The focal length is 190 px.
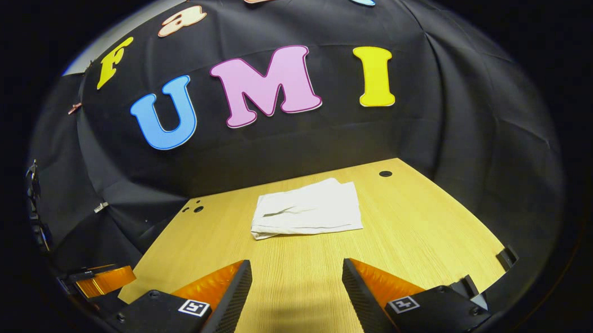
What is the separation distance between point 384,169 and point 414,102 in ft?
0.83

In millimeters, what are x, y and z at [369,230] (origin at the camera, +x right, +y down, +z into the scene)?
(123, 118, 265)

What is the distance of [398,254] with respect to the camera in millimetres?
202

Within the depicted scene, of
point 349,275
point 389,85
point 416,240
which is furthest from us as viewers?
point 389,85

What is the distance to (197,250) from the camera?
296 mm

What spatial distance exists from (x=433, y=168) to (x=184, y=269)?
803 millimetres

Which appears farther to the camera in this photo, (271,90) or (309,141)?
(309,141)

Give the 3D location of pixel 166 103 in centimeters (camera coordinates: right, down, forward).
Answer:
(-31.9, -19.0, 33.9)

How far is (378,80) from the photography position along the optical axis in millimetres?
381

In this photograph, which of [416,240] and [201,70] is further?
[201,70]

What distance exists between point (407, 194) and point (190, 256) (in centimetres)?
47.9

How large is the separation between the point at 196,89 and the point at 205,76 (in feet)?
0.13

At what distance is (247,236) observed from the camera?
319 millimetres

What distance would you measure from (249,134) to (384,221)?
367mm

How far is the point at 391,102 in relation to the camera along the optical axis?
415mm

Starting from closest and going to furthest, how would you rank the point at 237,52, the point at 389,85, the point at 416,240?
the point at 416,240, the point at 237,52, the point at 389,85

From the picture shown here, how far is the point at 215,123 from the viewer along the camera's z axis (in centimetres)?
39.9

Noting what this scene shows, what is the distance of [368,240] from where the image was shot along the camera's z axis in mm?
247

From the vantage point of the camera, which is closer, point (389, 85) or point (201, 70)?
point (201, 70)

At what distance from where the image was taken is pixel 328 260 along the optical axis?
0.23m

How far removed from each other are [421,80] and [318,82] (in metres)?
0.32

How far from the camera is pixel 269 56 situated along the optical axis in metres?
0.33

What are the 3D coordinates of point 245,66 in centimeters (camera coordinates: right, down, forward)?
(-11.1, -25.7, 33.5)
